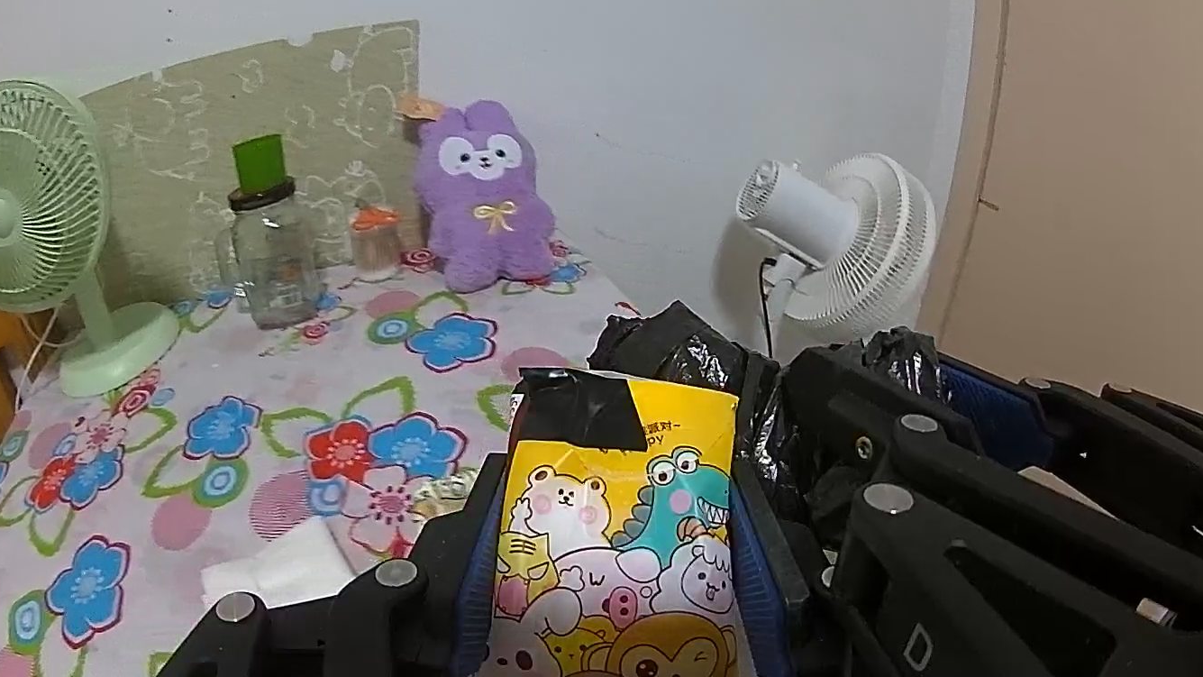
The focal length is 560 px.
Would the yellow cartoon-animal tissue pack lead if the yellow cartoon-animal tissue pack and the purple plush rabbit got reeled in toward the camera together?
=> yes
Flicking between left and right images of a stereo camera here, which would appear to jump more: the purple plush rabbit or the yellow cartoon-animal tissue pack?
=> the yellow cartoon-animal tissue pack
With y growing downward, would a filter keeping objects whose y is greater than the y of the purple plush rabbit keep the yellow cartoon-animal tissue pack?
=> yes
